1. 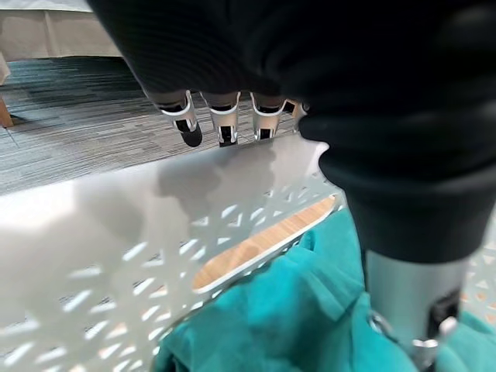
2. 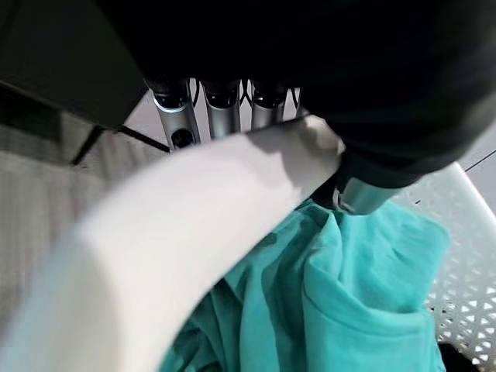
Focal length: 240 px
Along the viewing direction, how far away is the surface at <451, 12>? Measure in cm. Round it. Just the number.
4
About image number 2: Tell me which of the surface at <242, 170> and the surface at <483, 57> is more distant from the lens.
surface at <242, 170>
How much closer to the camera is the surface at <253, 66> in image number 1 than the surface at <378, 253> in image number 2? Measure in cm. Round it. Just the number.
9
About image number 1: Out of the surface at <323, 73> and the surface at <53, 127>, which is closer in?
surface at <323, 73>
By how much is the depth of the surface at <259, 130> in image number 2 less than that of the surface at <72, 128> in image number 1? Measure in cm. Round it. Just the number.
87
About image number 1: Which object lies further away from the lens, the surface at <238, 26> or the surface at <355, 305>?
surface at <355, 305>
